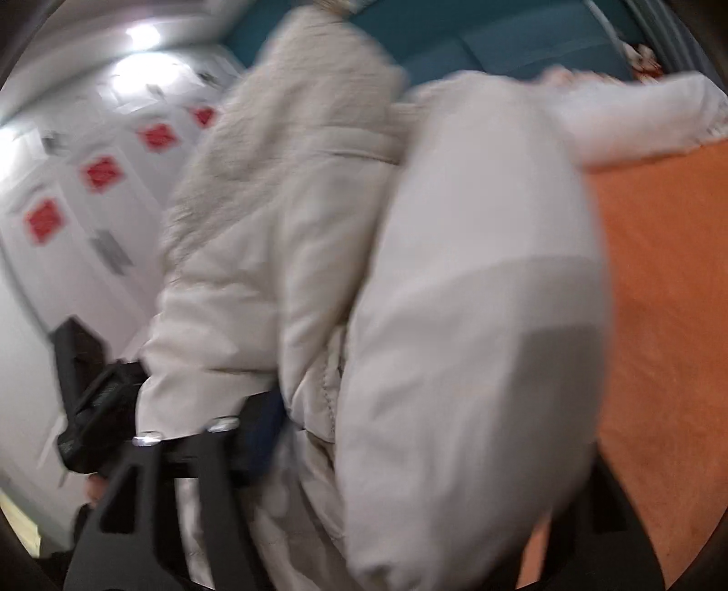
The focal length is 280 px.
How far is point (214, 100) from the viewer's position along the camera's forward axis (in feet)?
4.366

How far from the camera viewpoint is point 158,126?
1.019 metres

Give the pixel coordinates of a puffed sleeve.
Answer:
[472,327]

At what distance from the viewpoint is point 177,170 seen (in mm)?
1127

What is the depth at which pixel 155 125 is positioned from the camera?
3.302 feet

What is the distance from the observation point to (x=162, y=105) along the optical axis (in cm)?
102.7

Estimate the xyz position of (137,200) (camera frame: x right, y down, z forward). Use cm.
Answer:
(-106.9, -45.3, 94.7)

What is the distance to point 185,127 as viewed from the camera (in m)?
1.165

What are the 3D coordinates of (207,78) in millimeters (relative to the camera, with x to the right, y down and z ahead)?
(-1092, -1524, 1284)

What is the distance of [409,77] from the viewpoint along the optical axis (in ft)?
4.169

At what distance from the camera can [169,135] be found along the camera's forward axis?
1.079m
